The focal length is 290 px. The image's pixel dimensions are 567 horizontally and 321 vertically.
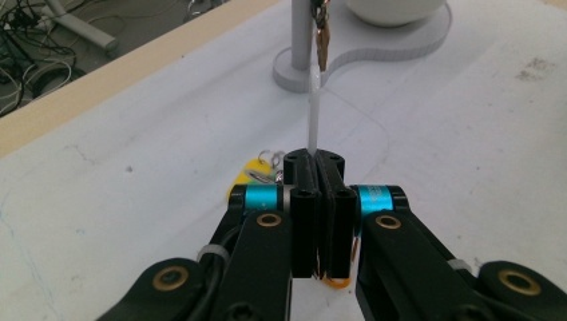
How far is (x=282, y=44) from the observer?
337 mm

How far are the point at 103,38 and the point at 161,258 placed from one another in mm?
1440

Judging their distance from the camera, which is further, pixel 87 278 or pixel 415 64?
pixel 415 64

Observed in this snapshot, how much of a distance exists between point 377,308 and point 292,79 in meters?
0.248

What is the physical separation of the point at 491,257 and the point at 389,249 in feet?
0.654

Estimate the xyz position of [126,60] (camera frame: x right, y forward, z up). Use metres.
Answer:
(-0.194, 0.355, 0.123)

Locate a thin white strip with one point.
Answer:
(312, 121)

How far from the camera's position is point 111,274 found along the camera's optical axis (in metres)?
0.205

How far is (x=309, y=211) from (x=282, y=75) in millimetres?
231

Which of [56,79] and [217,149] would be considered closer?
[217,149]

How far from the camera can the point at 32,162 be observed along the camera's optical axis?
0.257 meters

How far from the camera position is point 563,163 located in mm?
249

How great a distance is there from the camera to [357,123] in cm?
27.5

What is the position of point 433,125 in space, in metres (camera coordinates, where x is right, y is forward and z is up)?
(0.142, 0.273, 0.034)

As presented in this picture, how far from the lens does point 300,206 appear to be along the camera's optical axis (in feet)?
0.273

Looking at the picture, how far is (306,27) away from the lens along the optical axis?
26.2 cm

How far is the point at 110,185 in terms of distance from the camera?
0.243 metres

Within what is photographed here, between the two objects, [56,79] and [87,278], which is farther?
[56,79]
